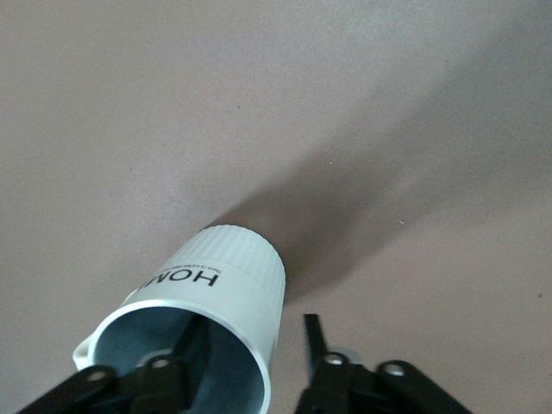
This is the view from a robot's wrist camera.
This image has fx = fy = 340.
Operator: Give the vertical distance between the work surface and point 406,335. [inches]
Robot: 0.0 inches
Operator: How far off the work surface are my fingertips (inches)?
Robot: 2.5 inches
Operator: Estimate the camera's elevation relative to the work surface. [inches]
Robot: 7.9 inches
